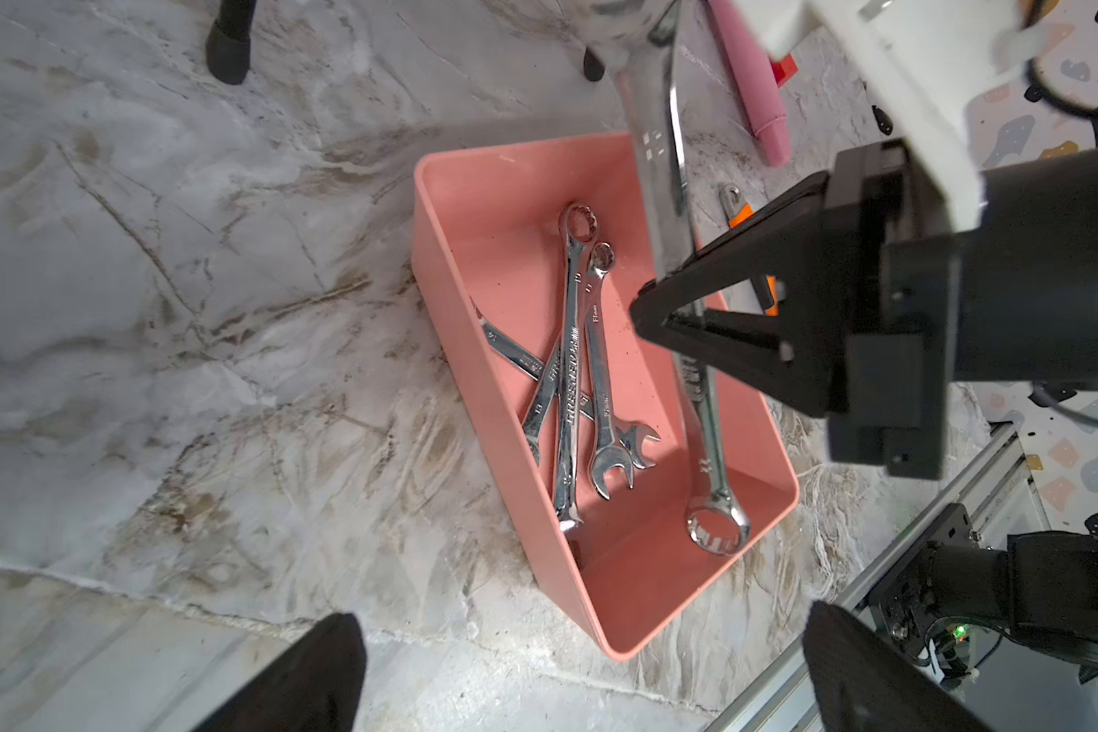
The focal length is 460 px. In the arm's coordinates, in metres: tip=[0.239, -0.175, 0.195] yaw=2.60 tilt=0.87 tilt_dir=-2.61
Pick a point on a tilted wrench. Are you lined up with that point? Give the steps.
Tilted wrench: pixel (662, 178)
Where the gripper would land if it went straight down: (418, 557)
Offset right in the image ≈ 0.037 m
Offset up in the image ≈ 0.124 m
Image right, in the arm's axes = (cos(yaw), sin(yaw)) = (cos(2.60), sin(2.60)) = (-0.857, 0.516)
Image up, in the arm's axes = (-sin(yaw), cos(yaw)) = (-0.516, -0.857)
Move = offset right * image right + offset up * image up = 0.037 * (-0.857, 0.516) + 0.124 * (-0.516, -0.857) = (-0.096, -0.087) m
New position = tip + move = (0.239, -0.175) + (-0.096, -0.087) = (0.143, -0.262) m
Distance to move = sqrt((-0.096)^2 + (-0.087)^2) = 0.130 m
Lined up (within 0.02 m)? 0.130 >= 0.02, so no
